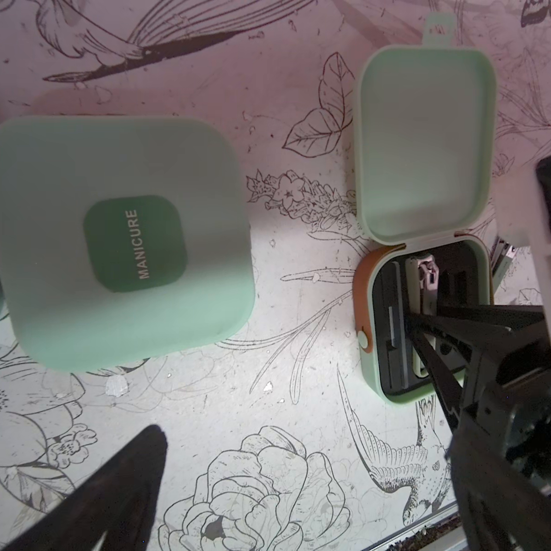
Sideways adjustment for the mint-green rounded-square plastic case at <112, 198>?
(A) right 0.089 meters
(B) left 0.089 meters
B
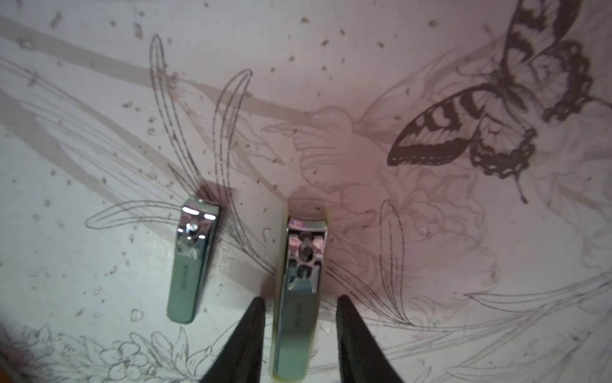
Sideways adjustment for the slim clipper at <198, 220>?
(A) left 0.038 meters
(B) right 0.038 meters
A
